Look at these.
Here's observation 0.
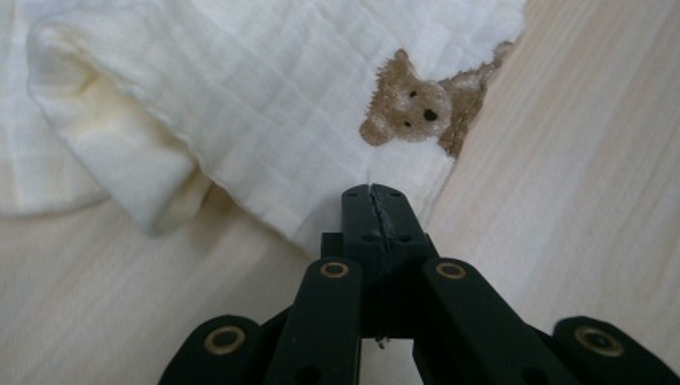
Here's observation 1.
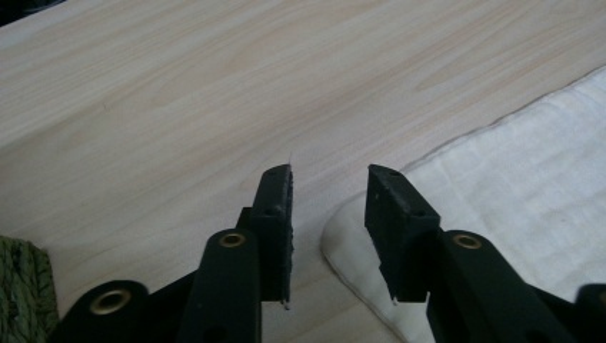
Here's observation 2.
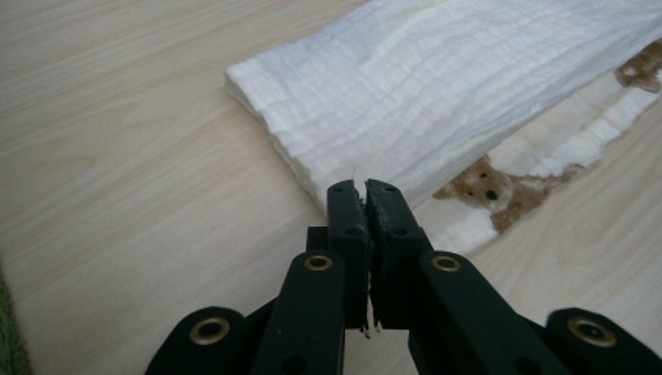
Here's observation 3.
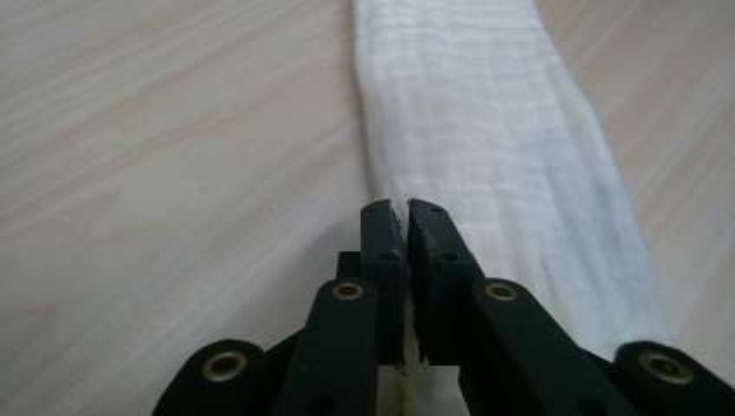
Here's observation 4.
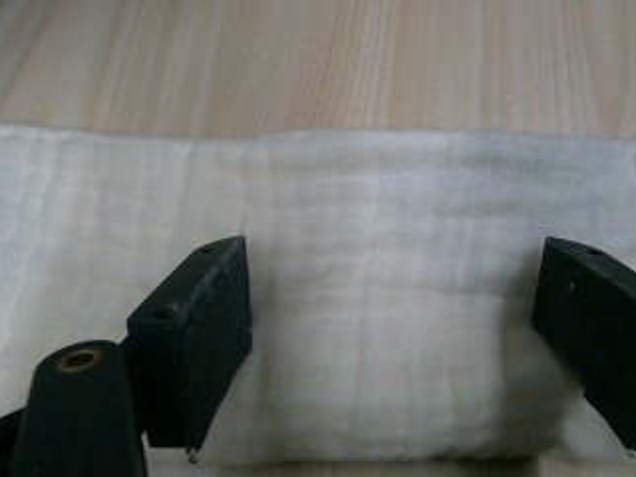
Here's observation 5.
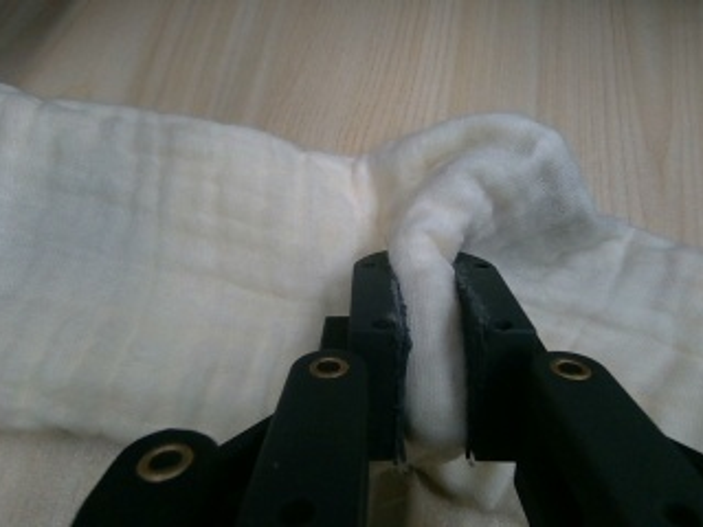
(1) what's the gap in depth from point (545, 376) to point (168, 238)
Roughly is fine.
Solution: Around 3 centimetres, I think.
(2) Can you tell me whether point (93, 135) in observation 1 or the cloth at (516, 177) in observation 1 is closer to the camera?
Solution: Looks like the cloth at (516, 177) in observation 1.
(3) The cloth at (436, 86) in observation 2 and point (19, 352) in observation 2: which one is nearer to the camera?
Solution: Point (19, 352) in observation 2 sits closer.
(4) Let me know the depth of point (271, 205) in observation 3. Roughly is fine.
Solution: Depth: 12 centimetres.
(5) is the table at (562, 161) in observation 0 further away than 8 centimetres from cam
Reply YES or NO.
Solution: YES.
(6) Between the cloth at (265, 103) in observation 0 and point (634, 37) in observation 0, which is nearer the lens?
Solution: The cloth at (265, 103) in observation 0 is closer to the camera.
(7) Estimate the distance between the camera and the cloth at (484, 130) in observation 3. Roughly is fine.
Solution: Close to 12 centimetres.
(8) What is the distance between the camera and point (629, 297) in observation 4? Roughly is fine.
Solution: The depth is 7 centimetres.
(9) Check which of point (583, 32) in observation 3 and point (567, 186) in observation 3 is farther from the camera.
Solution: Point (583, 32) in observation 3, by depth.
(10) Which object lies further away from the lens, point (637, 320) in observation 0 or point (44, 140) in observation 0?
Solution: That would be point (637, 320) in observation 0.
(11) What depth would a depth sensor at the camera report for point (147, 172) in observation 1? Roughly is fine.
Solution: That's 15 centimetres.
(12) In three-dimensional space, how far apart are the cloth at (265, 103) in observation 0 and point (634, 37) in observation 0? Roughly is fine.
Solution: Roughly 16 centimetres.
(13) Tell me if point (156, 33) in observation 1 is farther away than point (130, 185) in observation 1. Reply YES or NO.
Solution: YES.
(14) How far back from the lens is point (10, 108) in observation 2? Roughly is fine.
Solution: Point (10, 108) in observation 2 sits about 18 centimetres away.
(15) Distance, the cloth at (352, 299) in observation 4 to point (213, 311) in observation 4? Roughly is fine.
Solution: My estimate is 4 centimetres.
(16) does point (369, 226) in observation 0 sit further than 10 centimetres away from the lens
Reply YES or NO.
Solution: NO.
